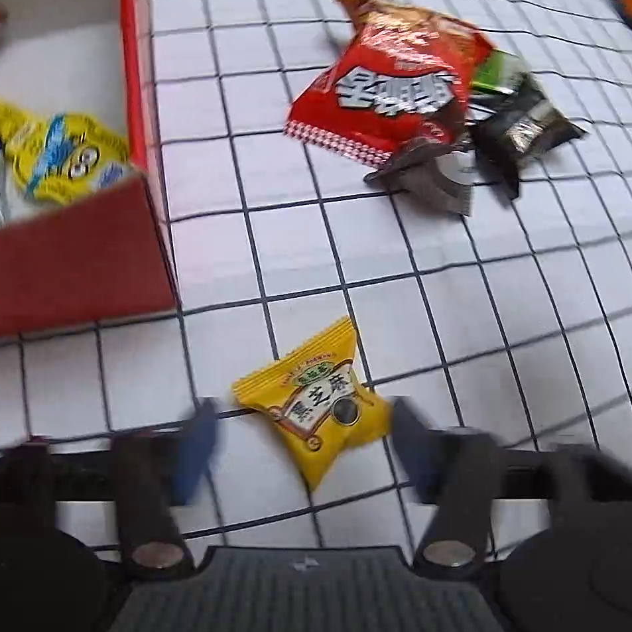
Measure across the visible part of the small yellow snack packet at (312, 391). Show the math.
True span ~ 4.6 cm
Opposite edges: (289, 352), (345, 445)
Span in the image = sqrt((345 - 289)**2 + (445 - 352)**2) = 109 px
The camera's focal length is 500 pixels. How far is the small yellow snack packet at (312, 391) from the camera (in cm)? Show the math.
Depth = focal length * true span / span in the image = 500 * 4.6 / 109 = 21.1 cm
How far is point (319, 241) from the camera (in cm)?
23.9
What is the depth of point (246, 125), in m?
0.259
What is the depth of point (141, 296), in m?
0.193
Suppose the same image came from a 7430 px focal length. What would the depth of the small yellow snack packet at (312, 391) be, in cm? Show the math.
Depth = focal length * true span / span in the image = 7430 * 4.6 / 109 = 313.6 cm
